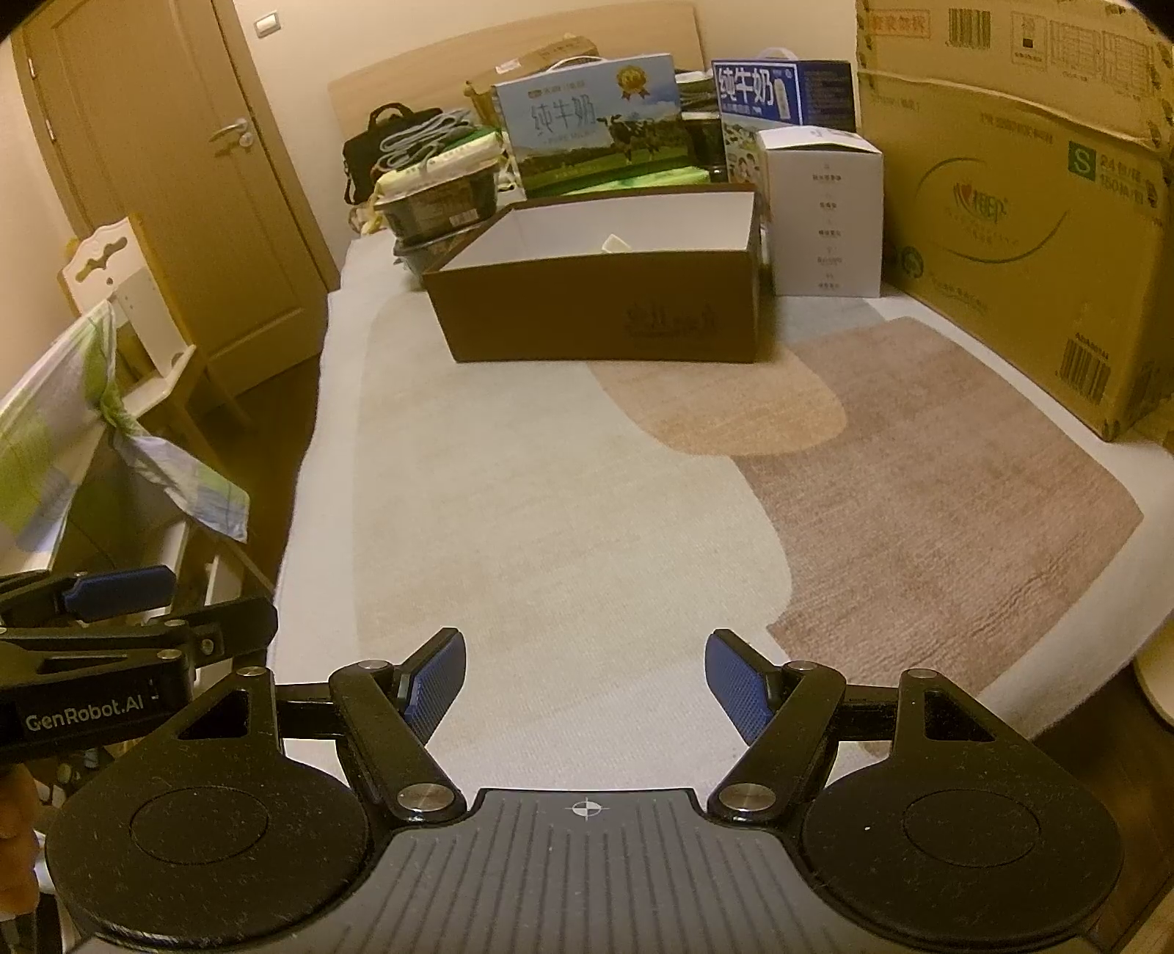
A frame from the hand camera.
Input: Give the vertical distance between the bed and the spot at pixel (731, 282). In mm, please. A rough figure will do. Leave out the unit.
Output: 87
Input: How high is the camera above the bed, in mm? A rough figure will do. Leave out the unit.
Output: 297
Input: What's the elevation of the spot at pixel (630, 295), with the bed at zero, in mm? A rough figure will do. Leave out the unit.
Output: 74
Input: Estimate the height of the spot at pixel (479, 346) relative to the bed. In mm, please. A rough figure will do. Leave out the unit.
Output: 21
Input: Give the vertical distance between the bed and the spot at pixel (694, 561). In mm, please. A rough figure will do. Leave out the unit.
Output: 0
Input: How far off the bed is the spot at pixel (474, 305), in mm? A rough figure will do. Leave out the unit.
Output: 75
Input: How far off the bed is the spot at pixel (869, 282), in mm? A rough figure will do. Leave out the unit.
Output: 20
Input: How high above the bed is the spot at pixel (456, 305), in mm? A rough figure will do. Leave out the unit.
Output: 77
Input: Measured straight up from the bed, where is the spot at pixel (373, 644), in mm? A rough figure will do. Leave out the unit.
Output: 0
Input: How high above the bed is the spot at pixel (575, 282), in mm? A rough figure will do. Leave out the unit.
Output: 92
